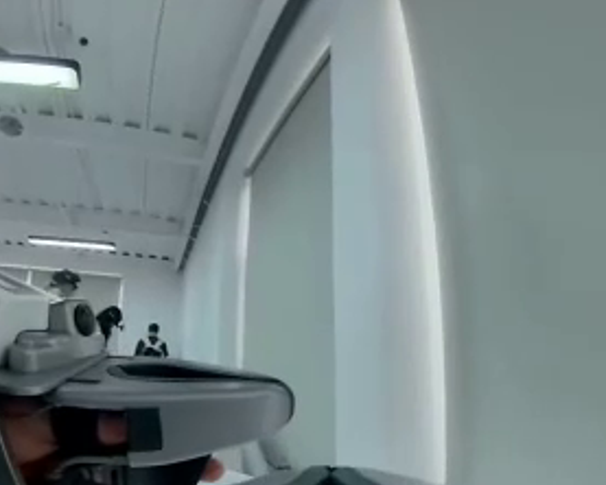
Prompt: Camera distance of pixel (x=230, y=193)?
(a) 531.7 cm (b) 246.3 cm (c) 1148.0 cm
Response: b

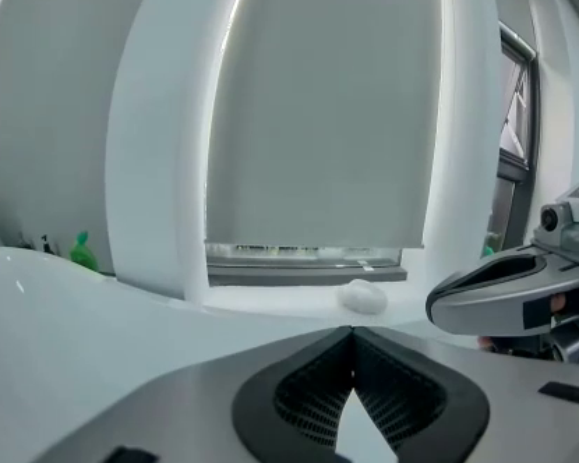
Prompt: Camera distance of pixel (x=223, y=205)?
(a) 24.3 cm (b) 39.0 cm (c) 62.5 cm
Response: c

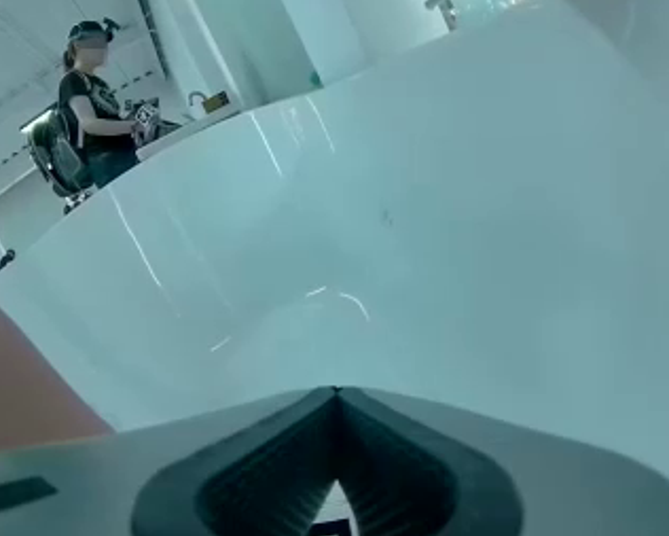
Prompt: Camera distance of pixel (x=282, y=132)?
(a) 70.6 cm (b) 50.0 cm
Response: a

